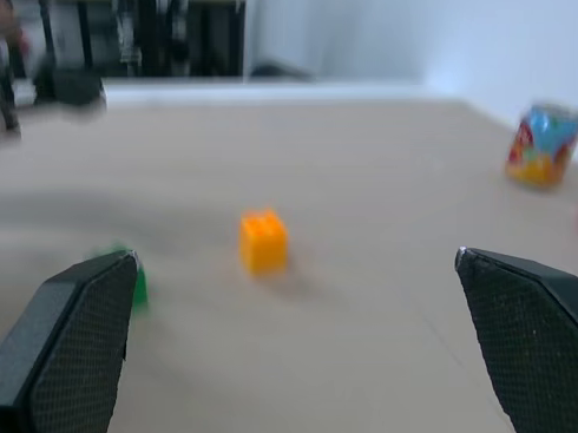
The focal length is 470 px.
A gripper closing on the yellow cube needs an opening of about 38 mm.
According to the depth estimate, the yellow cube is 342 mm from the camera.
